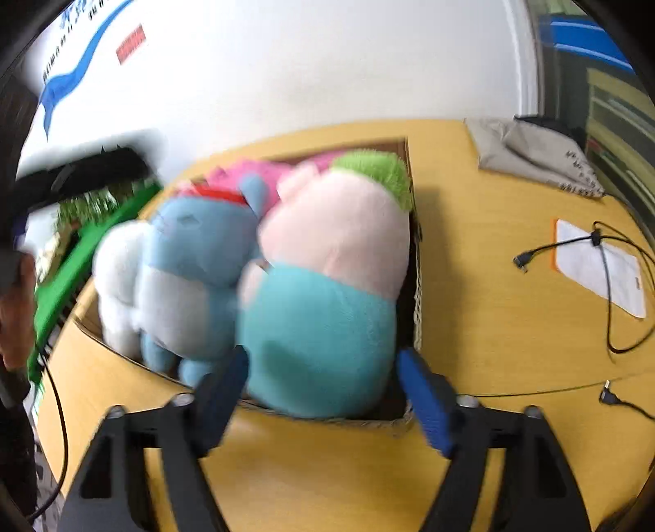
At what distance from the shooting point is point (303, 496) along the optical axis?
145mm

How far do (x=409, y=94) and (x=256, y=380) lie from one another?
33.01 inches

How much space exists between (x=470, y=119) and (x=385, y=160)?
676mm

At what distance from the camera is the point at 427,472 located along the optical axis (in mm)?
138

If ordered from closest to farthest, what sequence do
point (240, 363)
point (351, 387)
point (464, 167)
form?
point (240, 363)
point (351, 387)
point (464, 167)

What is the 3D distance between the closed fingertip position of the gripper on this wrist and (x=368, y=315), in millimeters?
29

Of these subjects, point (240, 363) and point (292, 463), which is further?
point (292, 463)

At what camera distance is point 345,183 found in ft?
0.449

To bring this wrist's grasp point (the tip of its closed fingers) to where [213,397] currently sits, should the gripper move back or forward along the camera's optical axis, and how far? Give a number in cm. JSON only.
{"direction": "back", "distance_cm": 5.8}

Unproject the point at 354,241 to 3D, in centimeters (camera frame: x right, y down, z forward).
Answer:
(1.6, -2.2, 13.3)

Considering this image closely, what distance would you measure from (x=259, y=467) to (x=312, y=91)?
3.005 feet

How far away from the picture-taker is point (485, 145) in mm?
377

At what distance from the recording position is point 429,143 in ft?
1.588

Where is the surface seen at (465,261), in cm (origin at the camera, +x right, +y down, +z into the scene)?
(15.9, -2.5, 25.3)

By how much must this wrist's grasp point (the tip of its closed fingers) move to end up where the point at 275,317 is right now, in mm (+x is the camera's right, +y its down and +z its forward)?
(-27, -18, 3)

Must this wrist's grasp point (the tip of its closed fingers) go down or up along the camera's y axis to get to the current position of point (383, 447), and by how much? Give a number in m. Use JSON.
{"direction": "down", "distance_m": 0.090}

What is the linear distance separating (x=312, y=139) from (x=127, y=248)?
0.616 metres

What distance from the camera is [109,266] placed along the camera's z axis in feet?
0.780

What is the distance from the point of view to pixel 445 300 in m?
0.230

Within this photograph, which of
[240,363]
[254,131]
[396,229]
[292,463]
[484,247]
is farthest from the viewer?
[254,131]

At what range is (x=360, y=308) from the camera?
0.425 feet

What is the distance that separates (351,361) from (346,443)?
0.100 metres

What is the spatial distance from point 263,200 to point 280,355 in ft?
0.476

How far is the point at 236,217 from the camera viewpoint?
7.93 inches

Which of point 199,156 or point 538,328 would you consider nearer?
point 538,328

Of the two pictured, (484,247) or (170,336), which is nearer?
(170,336)

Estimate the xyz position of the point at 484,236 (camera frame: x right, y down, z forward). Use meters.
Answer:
(0.202, -0.059, 0.268)
